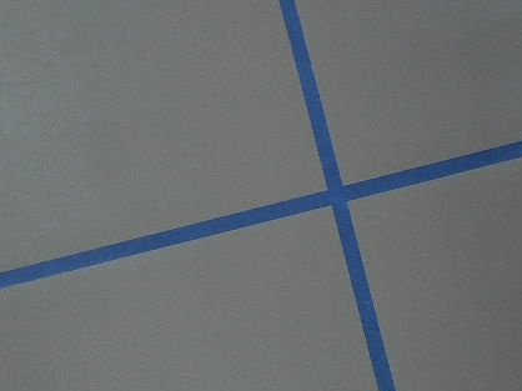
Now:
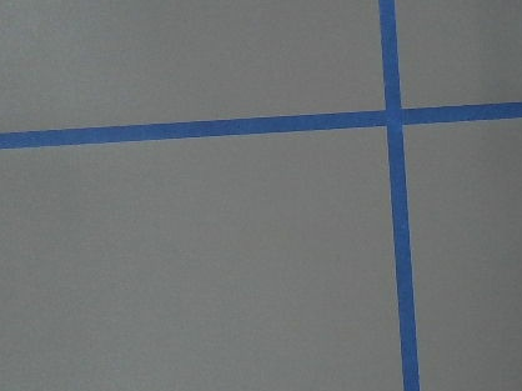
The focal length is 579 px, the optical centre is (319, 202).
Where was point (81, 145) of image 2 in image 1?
[40, 279]
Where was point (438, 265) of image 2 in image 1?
[411, 335]
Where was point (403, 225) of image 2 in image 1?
[367, 301]
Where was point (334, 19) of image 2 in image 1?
[261, 111]
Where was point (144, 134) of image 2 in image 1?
[98, 257]
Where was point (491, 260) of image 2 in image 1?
[463, 321]
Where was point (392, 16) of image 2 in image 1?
[317, 97]
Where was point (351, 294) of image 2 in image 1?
[328, 381]
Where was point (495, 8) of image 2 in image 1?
[416, 69]
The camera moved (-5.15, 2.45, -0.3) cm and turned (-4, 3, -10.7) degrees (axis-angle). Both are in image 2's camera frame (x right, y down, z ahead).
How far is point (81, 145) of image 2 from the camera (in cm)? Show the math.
Same point in image 1: (40, 279)
Lens distortion: small
With the camera's turn undone = (40, 279) rotated by (4, -3, 10.7) degrees = (-3, 183)
Shift in x = -3 - 81 = -84 px
Pixels from centre = -3 - 319 = -322 px
Depth = (focal length * move right - pixels from centre * move ahead) / shift = (579 * (-5.15) - (-322) * (-0.3)) / (-84) = (-2981.85 - 96.6) / (-84) = -3078.45 / (-84) = 36.6 cm
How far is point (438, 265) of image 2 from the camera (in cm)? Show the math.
Same point in image 1: (411, 335)
Lens distortion: small
With the camera's turn undone = (411, 335) rotated by (4, -3, 10.7) degrees = (357, 304)
Shift in x = 357 - 438 = -81 px
Pixels from centre = 357 - 319 = 38 px
Depth = (focal length * move right - pixels from centre * move ahead) / shift = (579 * (-5.15) - 38 * (-0.3)) / (-81) = (-2981.85 - (-11.4)) / (-81) = -2970.45 / (-81) = 36.7 cm
